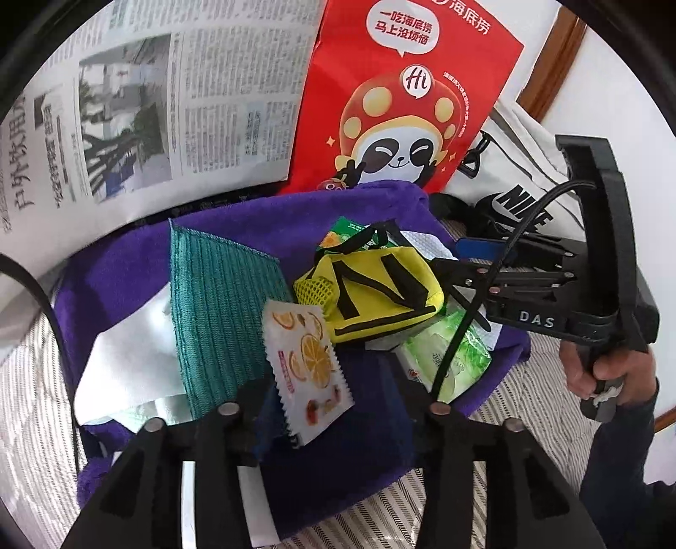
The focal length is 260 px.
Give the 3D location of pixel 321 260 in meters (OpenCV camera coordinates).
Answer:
(-0.009, -0.023, 0.188)

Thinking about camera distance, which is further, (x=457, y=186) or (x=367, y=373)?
(x=457, y=186)

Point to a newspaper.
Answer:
[139, 113]

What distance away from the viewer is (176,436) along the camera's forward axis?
0.066 meters

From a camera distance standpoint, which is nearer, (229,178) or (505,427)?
(505,427)

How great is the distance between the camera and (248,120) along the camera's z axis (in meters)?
0.140

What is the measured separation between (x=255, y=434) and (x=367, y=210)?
22.3cm

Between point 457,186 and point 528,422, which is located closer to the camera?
point 528,422

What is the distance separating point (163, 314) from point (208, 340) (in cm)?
3.1

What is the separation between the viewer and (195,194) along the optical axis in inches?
6.26

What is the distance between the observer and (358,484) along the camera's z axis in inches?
4.47

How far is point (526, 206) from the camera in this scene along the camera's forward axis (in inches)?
10.70

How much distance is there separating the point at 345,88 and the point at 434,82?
0.092 metres

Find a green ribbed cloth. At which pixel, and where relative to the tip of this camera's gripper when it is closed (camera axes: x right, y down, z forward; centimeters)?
(211, 303), offset (-5.6, -3.0, -1.9)

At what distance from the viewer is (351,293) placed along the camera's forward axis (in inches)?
7.14

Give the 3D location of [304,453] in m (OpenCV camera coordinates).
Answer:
(-0.018, 0.096, 0.133)

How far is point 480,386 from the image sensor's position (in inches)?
6.20

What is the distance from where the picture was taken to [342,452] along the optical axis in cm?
13.8

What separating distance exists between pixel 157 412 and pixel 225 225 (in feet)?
0.463
